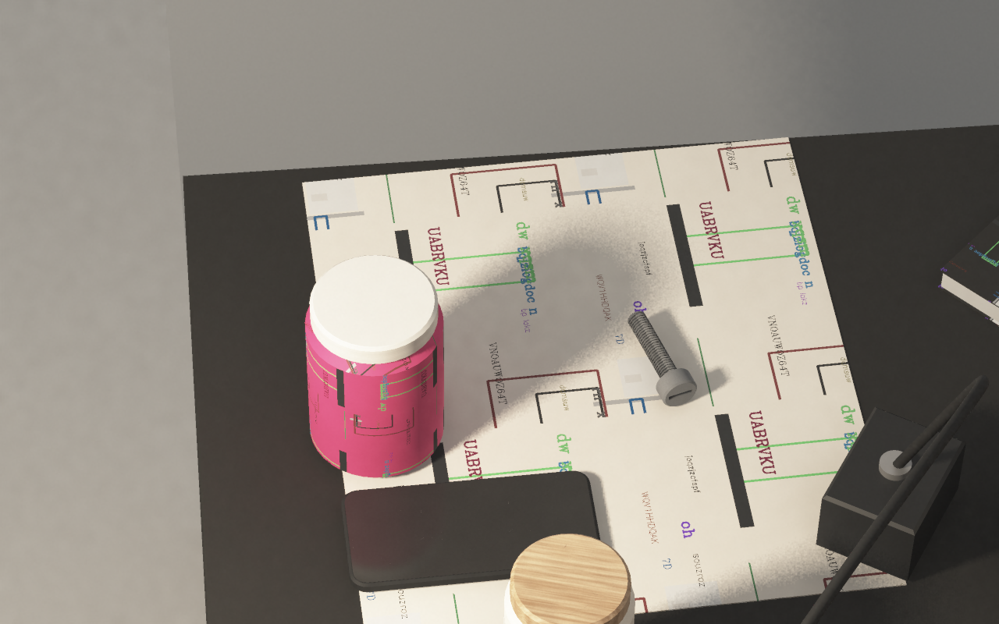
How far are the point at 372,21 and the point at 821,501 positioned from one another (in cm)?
77.4

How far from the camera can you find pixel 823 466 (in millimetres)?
2127

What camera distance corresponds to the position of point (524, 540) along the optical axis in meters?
2.078

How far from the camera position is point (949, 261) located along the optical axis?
7.267 feet

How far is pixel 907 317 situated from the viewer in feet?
7.241

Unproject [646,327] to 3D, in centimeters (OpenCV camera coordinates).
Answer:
(9.0, 0.9, 217.6)

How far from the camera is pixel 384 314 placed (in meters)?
2.044

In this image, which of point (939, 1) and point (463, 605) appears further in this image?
point (939, 1)

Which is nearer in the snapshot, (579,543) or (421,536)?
(579,543)

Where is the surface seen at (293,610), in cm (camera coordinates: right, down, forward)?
(-11.9, 17.3, 205.4)

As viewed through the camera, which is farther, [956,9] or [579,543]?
[956,9]

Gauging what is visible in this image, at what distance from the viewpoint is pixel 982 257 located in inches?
87.32

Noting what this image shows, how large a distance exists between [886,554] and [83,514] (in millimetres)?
1275

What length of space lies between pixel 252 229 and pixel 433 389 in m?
0.229

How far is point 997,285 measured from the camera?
2202 mm

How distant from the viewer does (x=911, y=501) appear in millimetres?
2050

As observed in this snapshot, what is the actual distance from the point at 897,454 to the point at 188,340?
136.2 centimetres

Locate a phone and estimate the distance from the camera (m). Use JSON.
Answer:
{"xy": [459, 527], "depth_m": 2.084}
